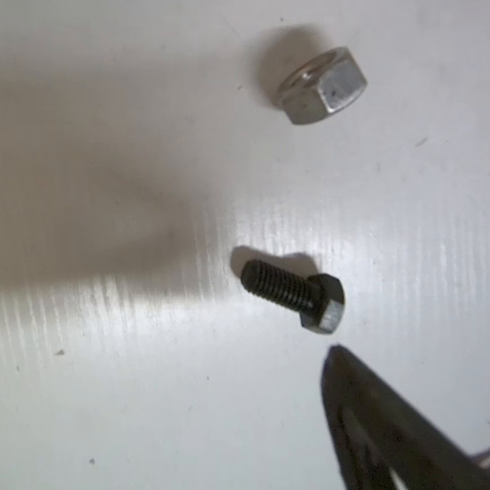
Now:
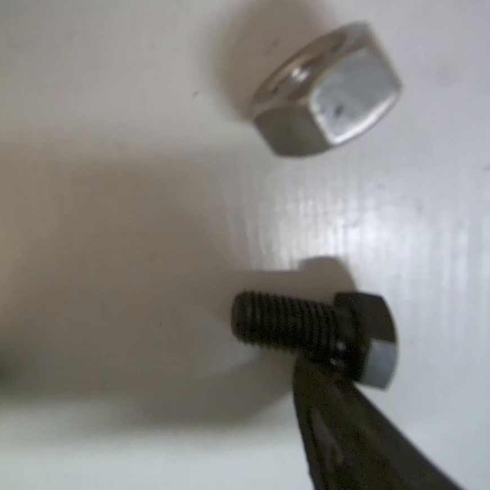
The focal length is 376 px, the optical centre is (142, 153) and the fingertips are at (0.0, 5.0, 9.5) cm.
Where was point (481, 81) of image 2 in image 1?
[414, 83]
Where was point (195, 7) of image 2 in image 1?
[241, 33]
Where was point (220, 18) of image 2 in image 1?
[256, 41]
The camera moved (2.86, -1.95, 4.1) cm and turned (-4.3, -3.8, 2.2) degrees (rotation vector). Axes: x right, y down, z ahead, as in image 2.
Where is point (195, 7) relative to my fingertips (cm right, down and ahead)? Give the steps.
In image 1: (241, 33)
Lens distortion: small
Without the rotation = (241, 33) rotated by (4.3, 3.8, -2.2) degrees = (266, -6)
Shift in x = 266 - 195 = 71 px
Pixels from centre = 266 - 142 = 124 px
Depth = (focal length * move right - pixels from centre * move ahead) / shift = (376 * 2.86 - 124 * 4.1) / 71 = (1075.36 - 508.4) / 71 = 566.96 / 71 = 8.0 cm
Right of the camera: about 1.1 cm
Down from the camera: about -2.9 cm
Offset = (right, down, depth) - fingertips = (1.1, -2.9, 8.0) - (0.0, 5.0, 9.5) = (1.1, -7.9, -1.5) cm
Between the fingers? no
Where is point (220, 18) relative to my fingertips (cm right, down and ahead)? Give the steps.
In image 1: (256, 41)
Lens distortion: small
Without the rotation = (256, 41) rotated by (4.3, 3.8, -2.2) degrees = (282, 1)
Shift in x = 282 - 220 = 62 px
Pixels from centre = 282 - 142 = 140 px
Depth = (focal length * move right - pixels from centre * move ahead) / shift = (376 * 2.86 - 140 * 4.1) / 62 = (1075.36 - 574) / 62 = 501.36 / 62 = 8.1 cm
Right of the camera = (x - centre x) * depth / focal length = (220 - 142) * 8.1 / 376 = 1.7 cm
Down from the camera = (y - centre y) * depth / focal length = (18 - 153) * 8.1 / 376 = -2.9 cm
Offset = (right, down, depth) - fingertips = (1.7, -2.9, 8.1) - (0.0, 5.0, 9.5) = (1.7, -7.9, -1.4) cm
Between the fingers? no
